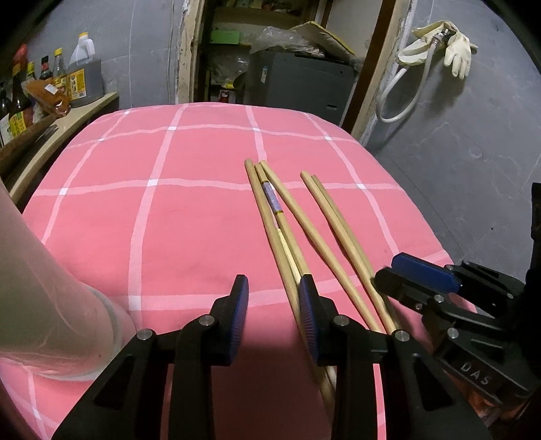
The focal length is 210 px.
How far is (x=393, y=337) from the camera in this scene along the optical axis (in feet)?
0.208

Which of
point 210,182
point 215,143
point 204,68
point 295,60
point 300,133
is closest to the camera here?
point 210,182

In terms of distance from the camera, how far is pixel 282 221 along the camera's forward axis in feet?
0.526

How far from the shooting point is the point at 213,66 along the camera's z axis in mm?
1326

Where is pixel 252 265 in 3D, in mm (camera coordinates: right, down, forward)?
(-13, 25, 136)

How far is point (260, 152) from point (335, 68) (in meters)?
1.055

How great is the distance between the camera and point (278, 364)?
9.9 cm

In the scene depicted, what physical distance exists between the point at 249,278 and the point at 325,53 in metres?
1.274

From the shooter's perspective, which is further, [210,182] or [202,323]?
[210,182]

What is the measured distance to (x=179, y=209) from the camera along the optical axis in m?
0.149

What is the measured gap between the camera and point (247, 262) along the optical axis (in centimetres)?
13.7

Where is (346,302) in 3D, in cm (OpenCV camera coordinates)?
(5.1, 5.1, 13.0)

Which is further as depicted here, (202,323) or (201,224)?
(201,224)

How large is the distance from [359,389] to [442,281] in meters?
0.114

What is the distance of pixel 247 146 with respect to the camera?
221mm

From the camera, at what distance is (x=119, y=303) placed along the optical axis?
99mm

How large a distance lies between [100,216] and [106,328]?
0.331ft
